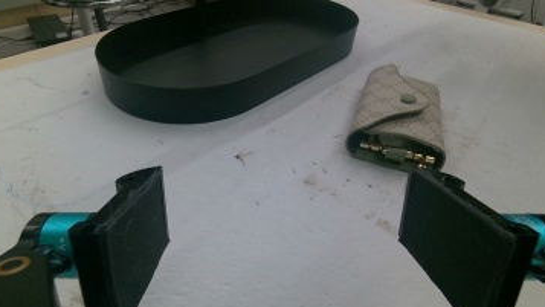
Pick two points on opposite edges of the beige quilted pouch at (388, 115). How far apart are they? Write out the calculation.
Real span ≈ 5.8 cm
Opposite edges: (359, 106), (442, 133)
Span in the image = √((442 - 359)² + (133 - 106)²) = 87 px
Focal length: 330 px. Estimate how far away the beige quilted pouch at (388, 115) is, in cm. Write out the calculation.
Distance from the camera = focal length × real span / span in the image = 330 × 5.8 / 87 = 22.0 cm
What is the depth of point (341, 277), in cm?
16.5
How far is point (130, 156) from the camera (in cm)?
22.5
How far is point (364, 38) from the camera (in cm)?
41.2
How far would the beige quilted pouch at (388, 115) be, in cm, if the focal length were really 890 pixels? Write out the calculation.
Distance from the camera = focal length × real span / span in the image = 890 × 5.8 / 87 = 59.3 cm
